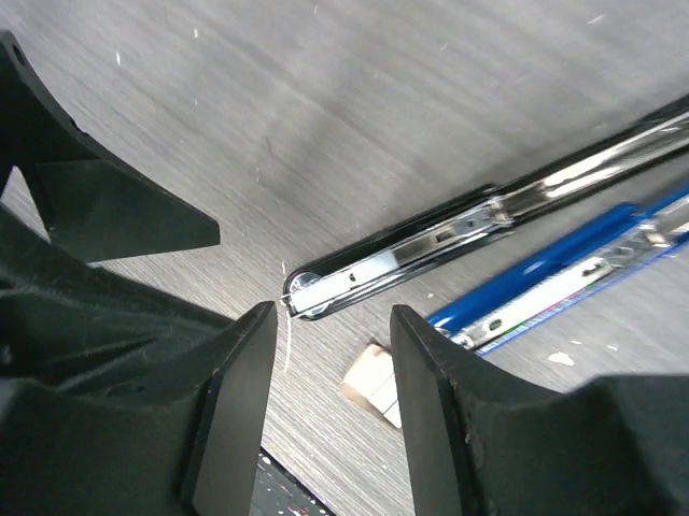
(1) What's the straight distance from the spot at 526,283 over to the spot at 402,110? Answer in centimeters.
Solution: 12.4 cm
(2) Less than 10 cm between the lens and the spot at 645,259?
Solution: no
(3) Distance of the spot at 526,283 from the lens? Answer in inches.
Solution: 9.2 in
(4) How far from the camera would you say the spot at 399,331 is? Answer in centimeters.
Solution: 12.7 cm
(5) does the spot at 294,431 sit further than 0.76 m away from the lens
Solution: no
